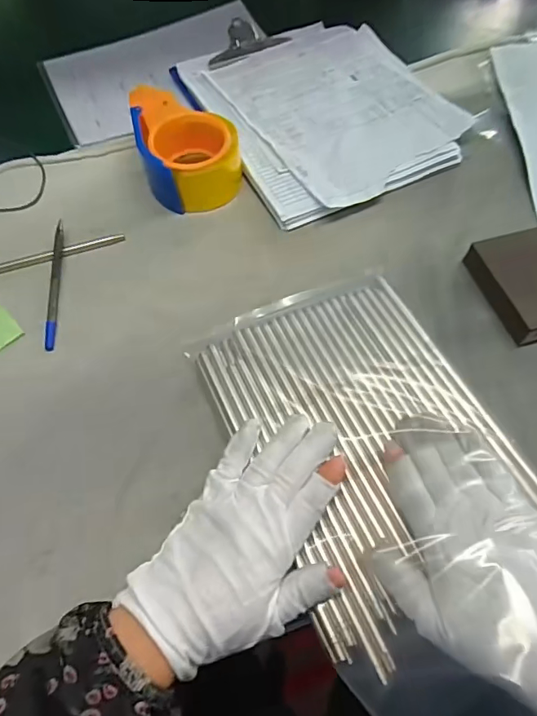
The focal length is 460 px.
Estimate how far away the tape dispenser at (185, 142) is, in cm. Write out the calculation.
Edges: (171, 93), (171, 211)
True size across the view ~ 12.1 cm
Apparent size = 211 - 93 = 118 px
Depth = focal length * true size / apparent size = 460 * 12.1 / 118 = 47.2 cm
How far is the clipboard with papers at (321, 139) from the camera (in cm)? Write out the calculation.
Edges: (171, 69), (473, 122)
True size across the view ~ 35.6 cm
Apparent size = sqrt((473 - 171)**2 + (122 - 69)**2) = 307 px
Depth = focal length * true size / apparent size = 460 * 35.6 / 307 = 53.3 cm
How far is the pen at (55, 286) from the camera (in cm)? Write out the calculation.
Edges: (60, 220), (49, 352)
True size across the view ~ 12.1 cm
Apparent size = sqrt((60 - 49)**2 + (352 - 220)**2) = 132 px
Depth = focal length * true size / apparent size = 460 * 12.1 / 132 = 42.2 cm
